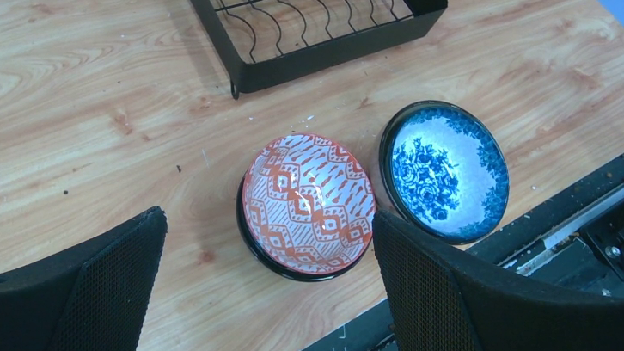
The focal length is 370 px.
**Question:** How far ahead of the fingertips, in the direction they point, is the red-patterned bowl at (304, 193), in millimetres?
**Answer:** It's 126 millimeters.

**Question:** Under 200 millimeters from my fingertips to the dark patterned bowl at (441, 171)? Write 1 for yes and 0 for no.
**Answer:** 0

**Question:** What is the forward (approach-axis) distance from the jaw tips to the dish rack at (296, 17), in millimetres?
**Answer:** 387 millimeters forward.

**Question:** Which direction and how far sideways to align the fingertips with the red-patterned bowl at (304, 193), in millimetres?
**Answer:** Just about 32 millimeters to the right.

**Question:** Whether the dish rack is to the gripper's right. Write 1 for yes and 0 for no.
**Answer:** 1

